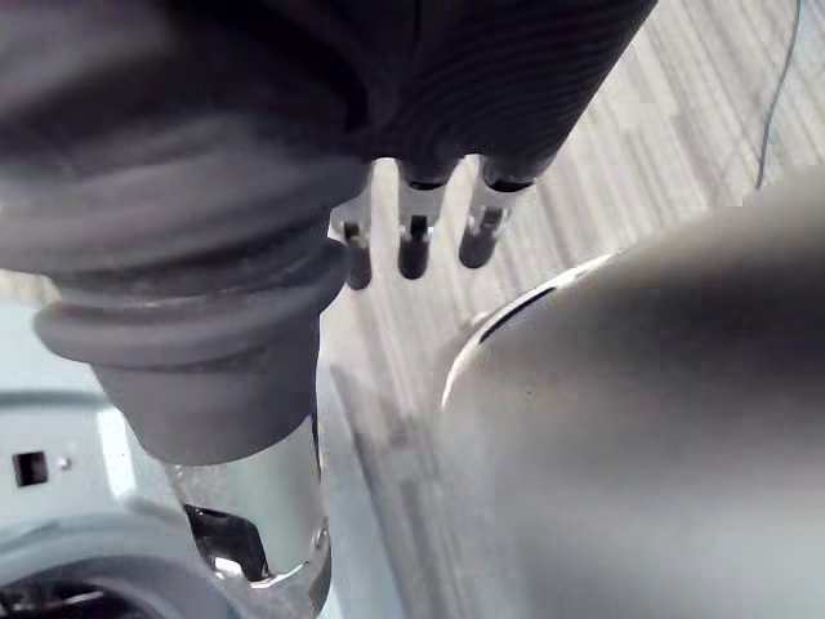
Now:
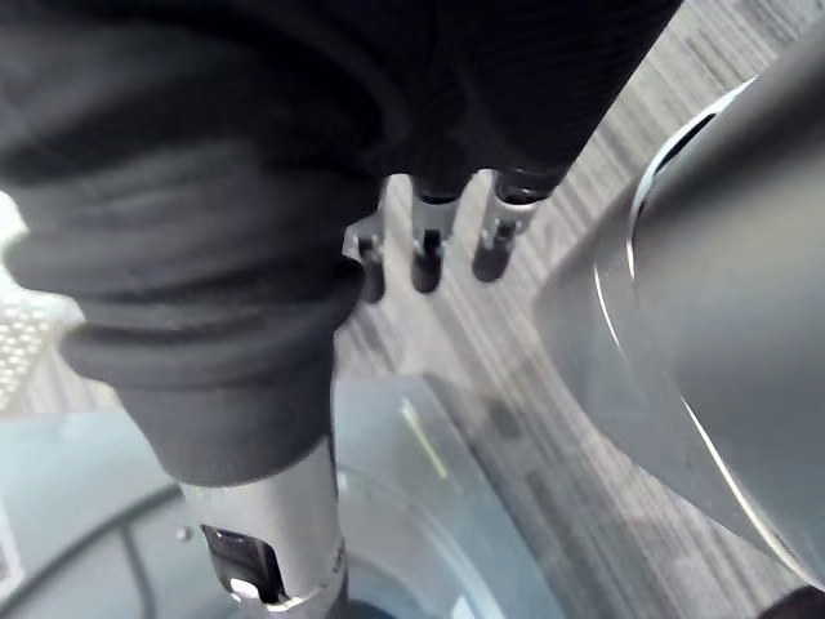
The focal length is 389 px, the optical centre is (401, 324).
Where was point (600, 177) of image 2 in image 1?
[531, 226]
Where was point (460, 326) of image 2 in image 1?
[377, 328]
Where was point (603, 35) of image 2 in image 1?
on the gripper
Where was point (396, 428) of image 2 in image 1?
hidden
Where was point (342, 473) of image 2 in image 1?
hidden
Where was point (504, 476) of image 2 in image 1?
[381, 478]
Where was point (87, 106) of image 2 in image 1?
on the gripper
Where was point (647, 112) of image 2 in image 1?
[582, 182]
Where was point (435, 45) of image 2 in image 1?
on the gripper
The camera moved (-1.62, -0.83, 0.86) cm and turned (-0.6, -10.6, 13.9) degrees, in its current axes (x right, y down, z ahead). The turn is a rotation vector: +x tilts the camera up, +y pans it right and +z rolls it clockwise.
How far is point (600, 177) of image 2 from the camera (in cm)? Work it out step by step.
Same point in image 1: (531, 226)
Lens distortion: small
Without the rotation = (531, 226) rotated by (0.6, 10.6, -13.9) degrees = (586, 174)
Disparity in x = 586 - 600 = -14 px
Pixels from centre = 586 - 401 = 185 px
Depth = (focal length * move right - pixels from centre * move ahead) / disparity = (389 * (-1.62) - 185 * 0.86) / (-14) = (-630.18 - 159.1) / (-14) = -789.28 / (-14) = 56.4 cm
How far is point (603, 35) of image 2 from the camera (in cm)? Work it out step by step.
Same point in image 1: it moves with the camera, so can't triangulate
Depth: about 6.0 cm
